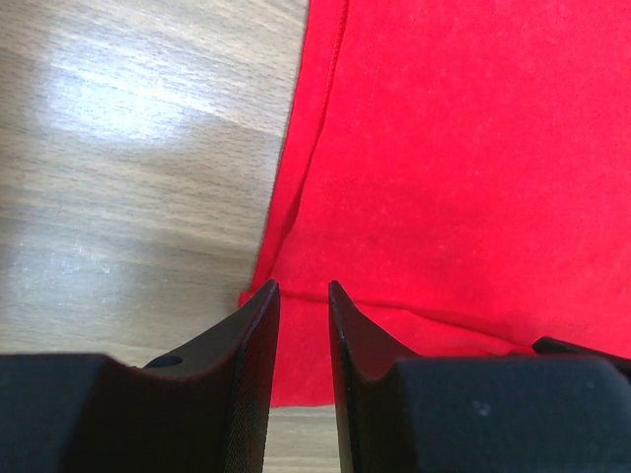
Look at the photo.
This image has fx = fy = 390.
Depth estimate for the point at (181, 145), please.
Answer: Looks like 15.6 cm.
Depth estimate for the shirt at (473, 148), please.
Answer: Looks like 19.4 cm.
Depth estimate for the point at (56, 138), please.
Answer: Looks like 14.3 cm.
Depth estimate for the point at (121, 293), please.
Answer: Looks like 16.1 cm.
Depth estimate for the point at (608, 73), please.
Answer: Looks like 20.9 cm.
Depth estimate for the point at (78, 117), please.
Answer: Looks like 14.3 cm.
